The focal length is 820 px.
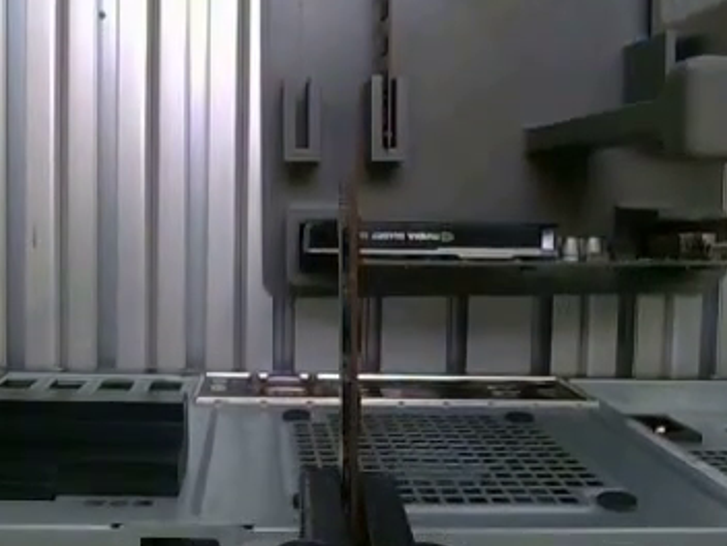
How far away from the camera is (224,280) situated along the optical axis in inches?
14.07

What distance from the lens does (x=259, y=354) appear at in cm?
36.2

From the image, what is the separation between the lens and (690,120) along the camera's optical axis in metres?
0.232

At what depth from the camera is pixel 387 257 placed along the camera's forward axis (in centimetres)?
28.9

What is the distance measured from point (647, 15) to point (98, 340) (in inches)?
11.06

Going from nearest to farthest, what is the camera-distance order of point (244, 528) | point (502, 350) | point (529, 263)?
1. point (244, 528)
2. point (529, 263)
3. point (502, 350)

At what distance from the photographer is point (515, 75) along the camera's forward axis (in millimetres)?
361

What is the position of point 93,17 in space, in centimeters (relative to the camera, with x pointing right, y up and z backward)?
(-11.6, 11.0, -34.0)

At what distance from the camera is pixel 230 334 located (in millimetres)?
360

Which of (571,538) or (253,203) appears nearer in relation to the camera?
(571,538)

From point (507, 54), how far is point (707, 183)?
0.358 ft

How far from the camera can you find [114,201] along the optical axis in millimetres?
348

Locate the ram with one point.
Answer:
[350, 321]

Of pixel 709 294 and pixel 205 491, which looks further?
pixel 709 294

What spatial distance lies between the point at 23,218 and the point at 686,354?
307mm

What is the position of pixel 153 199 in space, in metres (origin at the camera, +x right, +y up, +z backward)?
(-0.092, 0.032, -0.350)

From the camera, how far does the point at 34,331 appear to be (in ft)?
1.141

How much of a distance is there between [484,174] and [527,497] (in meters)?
0.171
